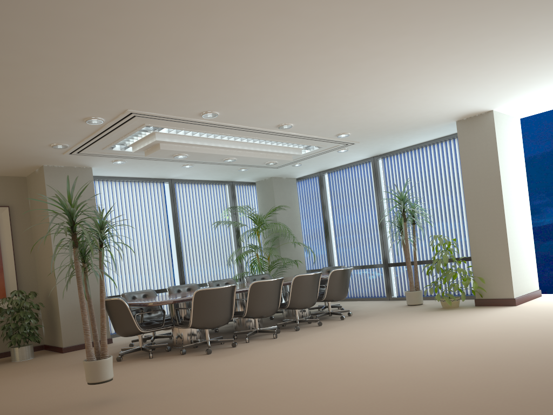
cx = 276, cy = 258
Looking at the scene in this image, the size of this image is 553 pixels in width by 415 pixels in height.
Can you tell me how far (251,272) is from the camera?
34.4 ft

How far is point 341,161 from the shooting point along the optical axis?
33.4 feet

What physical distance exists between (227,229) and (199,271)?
126cm

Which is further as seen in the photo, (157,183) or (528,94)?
(157,183)

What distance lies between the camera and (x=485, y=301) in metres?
7.65

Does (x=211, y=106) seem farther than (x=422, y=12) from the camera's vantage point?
Yes

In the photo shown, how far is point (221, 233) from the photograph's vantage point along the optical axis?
11.0 m

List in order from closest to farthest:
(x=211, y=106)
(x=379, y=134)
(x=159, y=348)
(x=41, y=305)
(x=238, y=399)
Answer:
(x=238, y=399) < (x=211, y=106) < (x=159, y=348) < (x=41, y=305) < (x=379, y=134)

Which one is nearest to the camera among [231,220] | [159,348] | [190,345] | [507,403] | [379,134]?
[507,403]

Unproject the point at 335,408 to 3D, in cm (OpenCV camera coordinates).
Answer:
(42, 109, 343)

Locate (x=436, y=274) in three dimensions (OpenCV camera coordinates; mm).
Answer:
(3140, 325, 9340)

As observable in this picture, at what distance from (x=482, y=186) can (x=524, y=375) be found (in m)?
4.55

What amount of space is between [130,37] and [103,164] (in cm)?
455

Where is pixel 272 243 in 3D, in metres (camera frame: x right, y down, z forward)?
(-0.09, -0.31, 10.31)

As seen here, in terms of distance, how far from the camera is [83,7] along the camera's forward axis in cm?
338

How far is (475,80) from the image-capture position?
5887 millimetres

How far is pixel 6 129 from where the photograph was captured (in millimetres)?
5761

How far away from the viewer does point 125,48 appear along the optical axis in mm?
4047

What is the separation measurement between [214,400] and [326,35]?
3.32m

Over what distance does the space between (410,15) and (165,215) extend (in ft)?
22.8

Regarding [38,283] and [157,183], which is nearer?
[38,283]

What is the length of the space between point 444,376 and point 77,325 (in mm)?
6075

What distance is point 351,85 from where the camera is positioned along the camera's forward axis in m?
5.55
